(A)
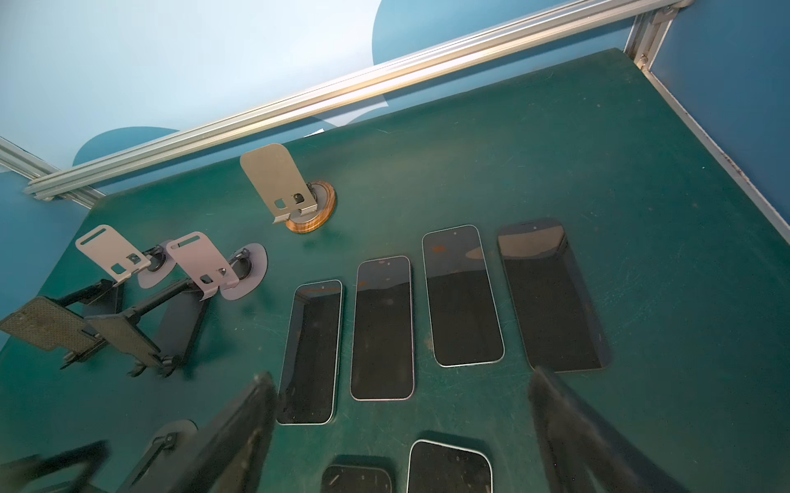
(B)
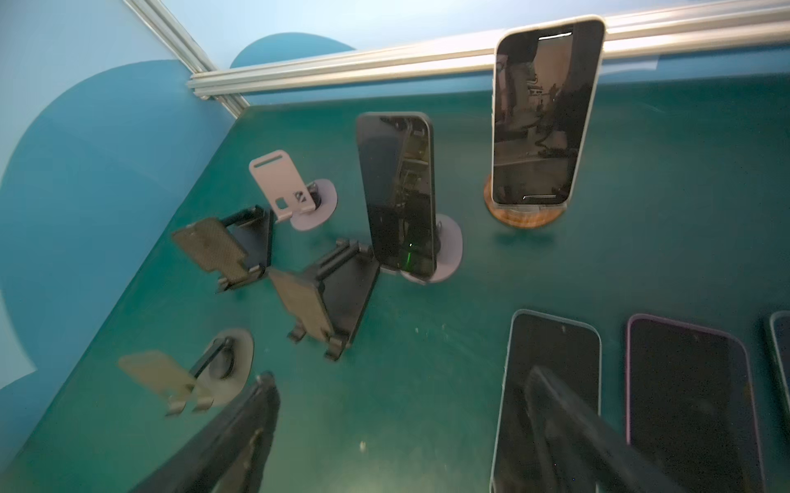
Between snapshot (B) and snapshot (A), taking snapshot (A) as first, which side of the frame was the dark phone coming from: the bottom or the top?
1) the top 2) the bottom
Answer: 2
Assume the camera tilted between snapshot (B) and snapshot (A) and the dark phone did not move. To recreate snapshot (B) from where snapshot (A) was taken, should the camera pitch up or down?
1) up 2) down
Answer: 2
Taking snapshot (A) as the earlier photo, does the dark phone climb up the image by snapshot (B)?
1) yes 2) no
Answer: 1
